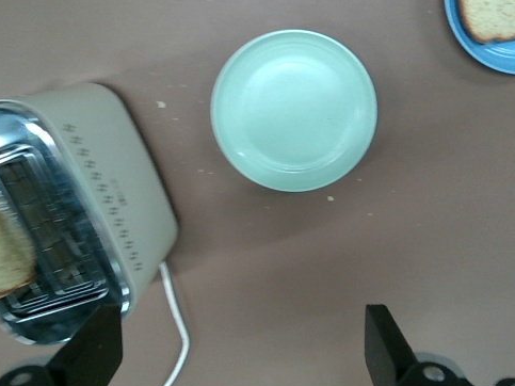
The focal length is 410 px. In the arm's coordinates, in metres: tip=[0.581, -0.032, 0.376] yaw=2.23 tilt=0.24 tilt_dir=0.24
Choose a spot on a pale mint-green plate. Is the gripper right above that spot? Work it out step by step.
Pale mint-green plate: at (294, 99)
Spot straight below the gripper: (291, 117)
Error right in the image ≈ 0.004 m
Error up in the image ≈ 0.023 m
Image right, in the arm's axes = (cos(yaw), sin(yaw)) = (cos(2.23), sin(2.23)) = (-0.612, 0.790)
Image up, in the arm's axes = (-sin(yaw), cos(yaw)) = (-0.790, -0.612)
Move = error right × image right + error up × image up = 0.004 × (-0.612, 0.790) + 0.023 × (-0.790, -0.612) = (-0.021, -0.011) m
New position = tip + move = (0.581, -0.032) + (-0.021, -0.011) = (0.560, -0.043) m
Distance to move = √((-0.021)² + (-0.011)²) = 0.024 m
Lined up (within 0.02 m)? 0.024 ≥ 0.02, so no
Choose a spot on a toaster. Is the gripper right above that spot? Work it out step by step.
Toaster: at (60, 158)
Spot straight below the gripper: (291, 117)
Error right in the image ≈ -0.200 m
Error up in the image ≈ 0.001 m
Image right, in the arm's axes = (cos(yaw), sin(yaw)) = (cos(2.23), sin(2.23)) = (-0.612, 0.790)
Image up, in the arm's axes = (-sin(yaw), cos(yaw)) = (-0.790, -0.612)
Move = error right × image right + error up × image up = -0.200 × (-0.612, 0.790) + 0.001 × (-0.790, -0.612) = (0.122, -0.159) m
New position = tip + move = (0.581, -0.032) + (0.122, -0.159) = (0.703, -0.191) m
Distance to move = √(0.122² + (-0.159)²) = 0.200 m
Lined up (within 0.02 m)? 0.200 ≥ 0.02, so no
